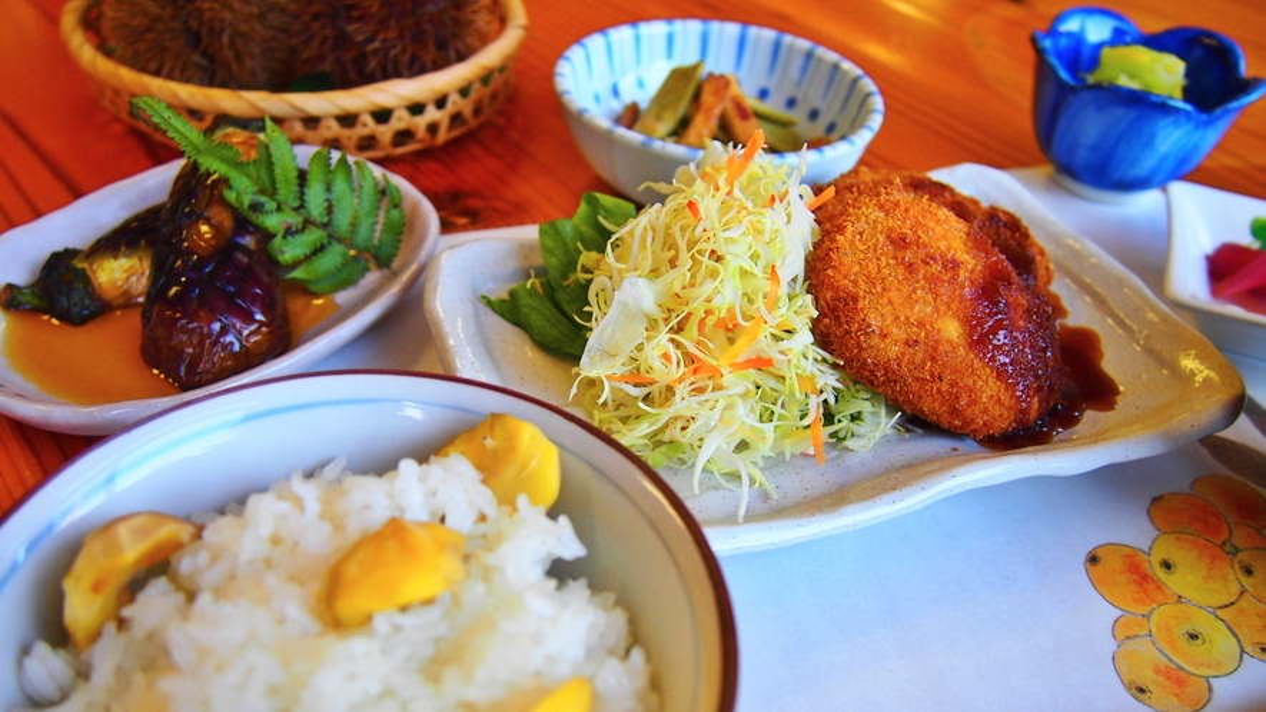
how long the green leaf garnish at (298, 208) is?
1: 3.7 inches 2: 2.2 inches
1: 3.7 inches
How big is the white serving plate at (916, 462) along its longest side?
1: 4.9 inches 2: 8.9 inches
2: 8.9 inches
Would you mind estimating how wide the breaded cutlet at (936, 302) is?
1: 6.3 inches 2: 3.5 inches 3: 11.3 inches
2: 3.5 inches
Need the farther of the breaded cutlet at (936, 302) and the blue-rimmed bowl at (720, 50) from the camera.
1: the blue-rimmed bowl 2: the breaded cutlet
1: the blue-rimmed bowl
How long is the blue-rimmed bowl at (720, 50) physically?
1: 5.2 inches 2: 8.0 inches
1: 5.2 inches
